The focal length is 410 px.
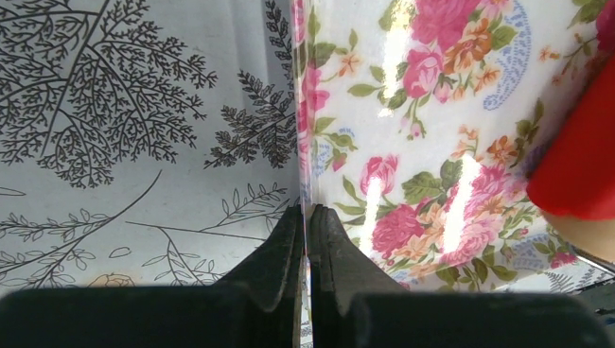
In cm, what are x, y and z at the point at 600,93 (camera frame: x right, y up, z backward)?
(11.1, 3.1, -14.9)

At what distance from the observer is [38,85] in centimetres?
10.3

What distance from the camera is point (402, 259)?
7.50 inches

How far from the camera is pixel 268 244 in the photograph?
4.08 inches

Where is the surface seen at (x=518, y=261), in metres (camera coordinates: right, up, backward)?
(0.114, -0.047, -0.216)

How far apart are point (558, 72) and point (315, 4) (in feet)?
0.34

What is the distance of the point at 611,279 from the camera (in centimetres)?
29.2

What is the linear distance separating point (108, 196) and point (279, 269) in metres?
0.07

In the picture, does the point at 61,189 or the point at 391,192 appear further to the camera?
the point at 391,192

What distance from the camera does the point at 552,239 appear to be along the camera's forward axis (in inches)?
8.73

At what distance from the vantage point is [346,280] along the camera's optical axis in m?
0.08

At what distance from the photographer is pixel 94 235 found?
0.13 metres

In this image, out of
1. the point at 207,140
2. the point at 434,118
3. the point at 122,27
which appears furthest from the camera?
the point at 434,118

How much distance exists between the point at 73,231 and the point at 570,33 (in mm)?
184

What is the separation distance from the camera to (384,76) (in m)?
0.13

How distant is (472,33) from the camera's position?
132 millimetres

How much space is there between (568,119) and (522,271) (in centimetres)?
8.9

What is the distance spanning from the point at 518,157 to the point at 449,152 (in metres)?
0.04

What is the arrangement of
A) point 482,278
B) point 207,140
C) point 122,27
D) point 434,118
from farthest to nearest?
point 482,278 → point 434,118 → point 207,140 → point 122,27

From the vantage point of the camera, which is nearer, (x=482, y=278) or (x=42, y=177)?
(x=42, y=177)

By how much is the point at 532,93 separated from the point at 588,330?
5.80 inches

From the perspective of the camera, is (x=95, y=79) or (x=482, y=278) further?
(x=482, y=278)

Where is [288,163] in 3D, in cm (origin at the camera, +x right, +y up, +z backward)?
(-0.7, 0.4, -14.1)
